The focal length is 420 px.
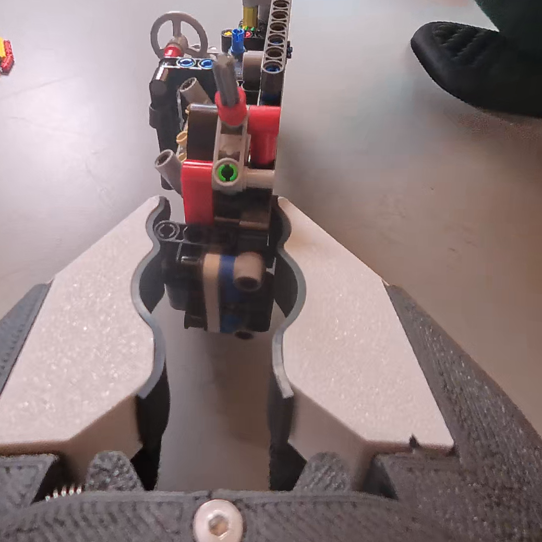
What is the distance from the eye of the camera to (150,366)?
0.243 ft

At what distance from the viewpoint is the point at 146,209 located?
0.117 metres

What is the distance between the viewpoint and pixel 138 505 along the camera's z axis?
0.053m

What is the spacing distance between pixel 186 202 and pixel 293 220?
0.030 metres

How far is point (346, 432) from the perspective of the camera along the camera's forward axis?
0.069 metres

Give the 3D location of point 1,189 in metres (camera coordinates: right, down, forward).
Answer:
(-0.134, -0.041, 0.190)

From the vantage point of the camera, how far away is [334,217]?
25.2 cm

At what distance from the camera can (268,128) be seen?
0.108 meters

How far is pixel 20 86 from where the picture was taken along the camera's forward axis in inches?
9.13

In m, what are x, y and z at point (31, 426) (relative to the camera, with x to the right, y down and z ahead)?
(-0.038, 0.024, 0.063)

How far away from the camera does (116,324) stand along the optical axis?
0.266 ft

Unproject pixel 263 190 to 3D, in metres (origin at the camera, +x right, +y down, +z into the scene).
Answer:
(-0.003, -0.022, 0.112)

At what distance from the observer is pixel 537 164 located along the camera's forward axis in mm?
355
